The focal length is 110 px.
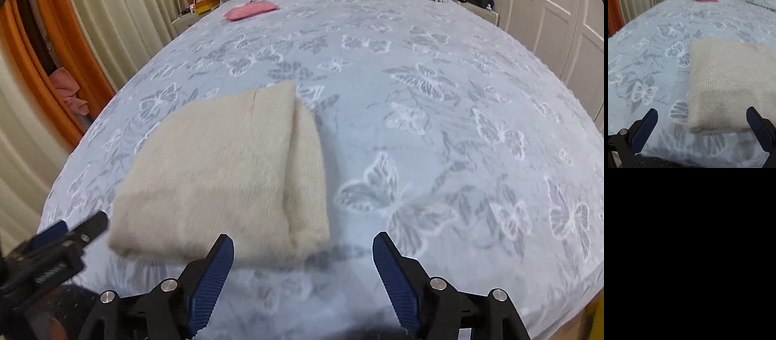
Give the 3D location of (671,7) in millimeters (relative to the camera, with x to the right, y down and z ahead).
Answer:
(-161, -536, 631)

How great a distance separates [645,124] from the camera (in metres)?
0.084

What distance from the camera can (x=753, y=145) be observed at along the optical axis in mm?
171

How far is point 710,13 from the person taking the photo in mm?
566

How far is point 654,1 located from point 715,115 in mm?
2136

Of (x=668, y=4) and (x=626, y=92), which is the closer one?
(x=626, y=92)

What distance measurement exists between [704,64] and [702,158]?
7.12 inches

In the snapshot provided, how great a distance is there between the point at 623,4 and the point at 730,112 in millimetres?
1543

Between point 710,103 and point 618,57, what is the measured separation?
0.361 metres

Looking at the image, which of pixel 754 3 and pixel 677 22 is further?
pixel 754 3

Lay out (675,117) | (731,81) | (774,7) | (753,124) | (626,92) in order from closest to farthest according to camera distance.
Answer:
(753,124), (731,81), (675,117), (626,92), (774,7)

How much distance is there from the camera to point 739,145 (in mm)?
175

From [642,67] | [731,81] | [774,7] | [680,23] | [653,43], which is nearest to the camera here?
[731,81]

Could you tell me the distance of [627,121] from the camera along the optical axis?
205 millimetres

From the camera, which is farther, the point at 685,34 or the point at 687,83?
the point at 685,34

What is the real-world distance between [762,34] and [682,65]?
1.487ft

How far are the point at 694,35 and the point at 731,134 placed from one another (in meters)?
0.356

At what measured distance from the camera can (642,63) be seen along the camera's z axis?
30.2cm

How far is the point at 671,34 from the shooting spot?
396mm

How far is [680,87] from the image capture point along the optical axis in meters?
0.255

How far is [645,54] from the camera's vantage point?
325 millimetres

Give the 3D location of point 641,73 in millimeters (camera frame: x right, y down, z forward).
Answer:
(-144, -28, 282)

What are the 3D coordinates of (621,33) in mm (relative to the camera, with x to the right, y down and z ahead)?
(-372, -249, 432)
